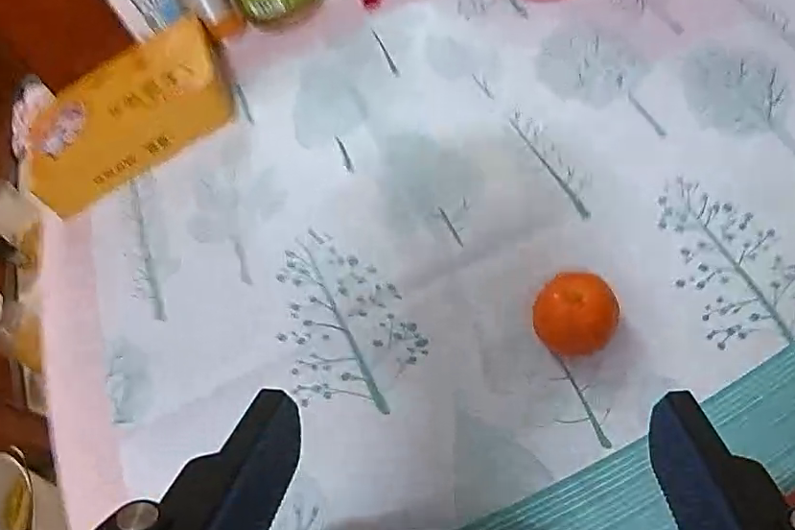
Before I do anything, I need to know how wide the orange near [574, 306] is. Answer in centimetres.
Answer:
About 4.6 centimetres
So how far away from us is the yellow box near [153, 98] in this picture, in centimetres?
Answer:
About 39.2 centimetres
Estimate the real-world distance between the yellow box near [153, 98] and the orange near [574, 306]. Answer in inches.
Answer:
About 13.4 inches
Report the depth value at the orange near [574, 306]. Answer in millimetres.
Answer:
About 296 millimetres
